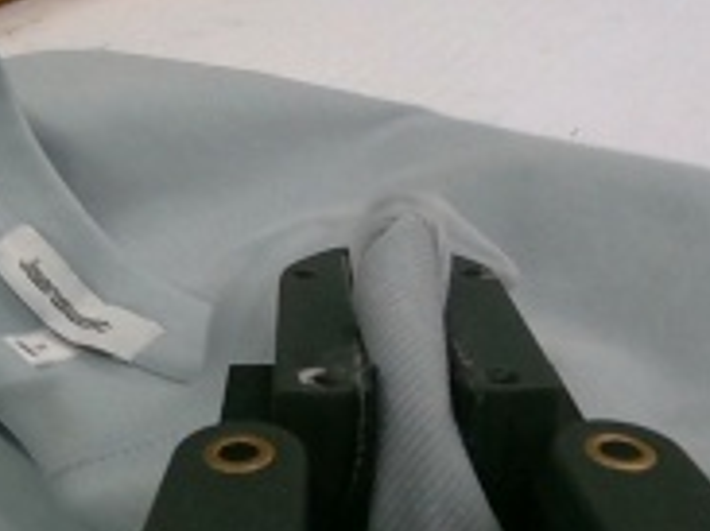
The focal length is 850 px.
**Question:** Give the depth of the spot at (417, 91) relative to the camera. Report lengths in cm. Just the number.
**Answer:** 32.7

**Question:** Which sits in front relative to the camera, the label near (75, 308) or the spot at (370, 498)?
**Answer:** spot at (370, 498)

**Question:** How far is the spot at (417, 91) to the spot at (607, 443) in cm? Just the number.
**Answer:** 26.7

